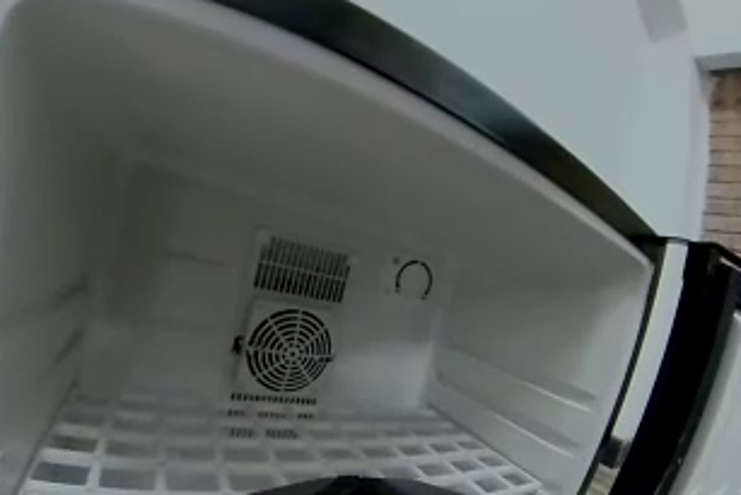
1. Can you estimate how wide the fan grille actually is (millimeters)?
83
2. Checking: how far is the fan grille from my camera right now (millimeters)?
333
